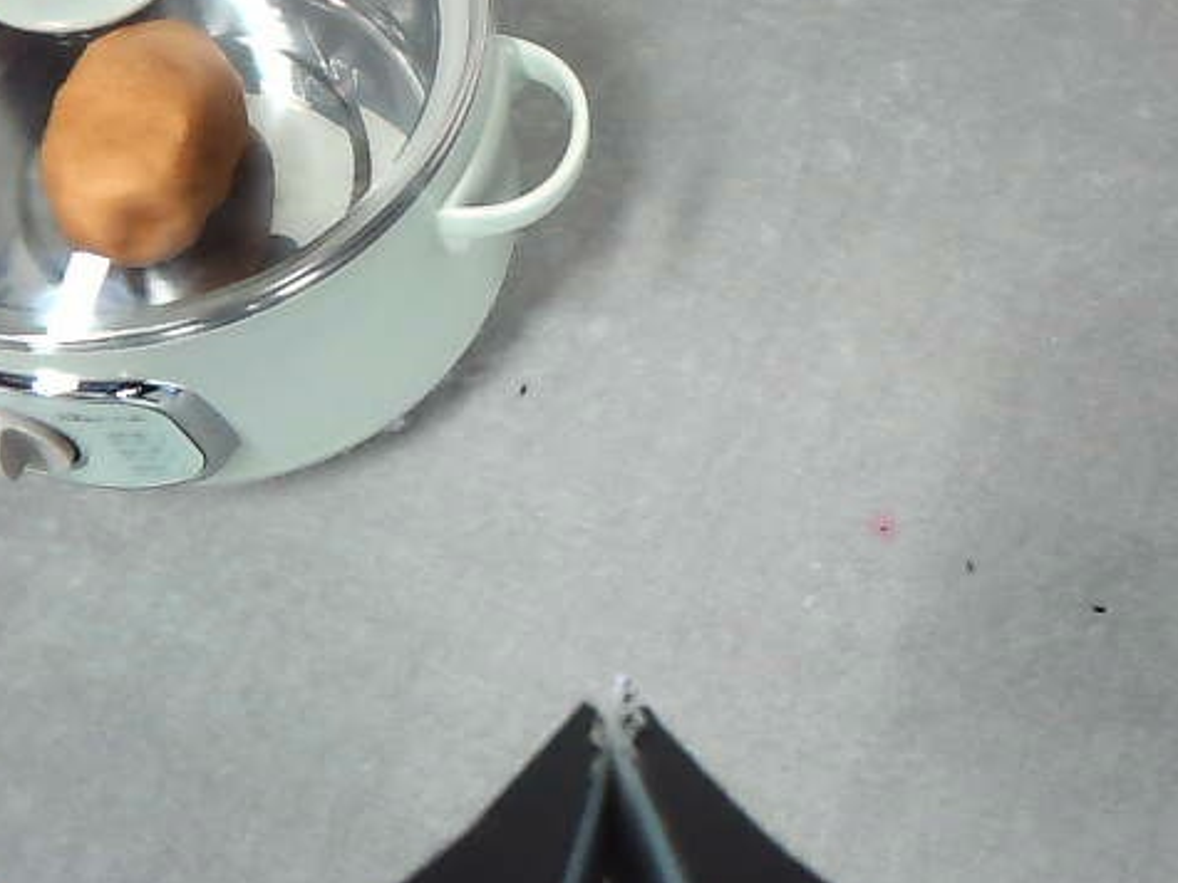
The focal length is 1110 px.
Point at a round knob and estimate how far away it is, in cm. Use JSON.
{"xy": [11, 442], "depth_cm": 35.8}
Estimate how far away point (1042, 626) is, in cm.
44.9
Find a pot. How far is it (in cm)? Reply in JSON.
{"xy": [331, 293], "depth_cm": 34.3}
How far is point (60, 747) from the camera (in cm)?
41.7
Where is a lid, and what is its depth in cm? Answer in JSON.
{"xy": [350, 26], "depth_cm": 43.8}
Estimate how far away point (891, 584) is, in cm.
45.2
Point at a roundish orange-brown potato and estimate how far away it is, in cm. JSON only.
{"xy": [147, 130], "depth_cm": 37.2}
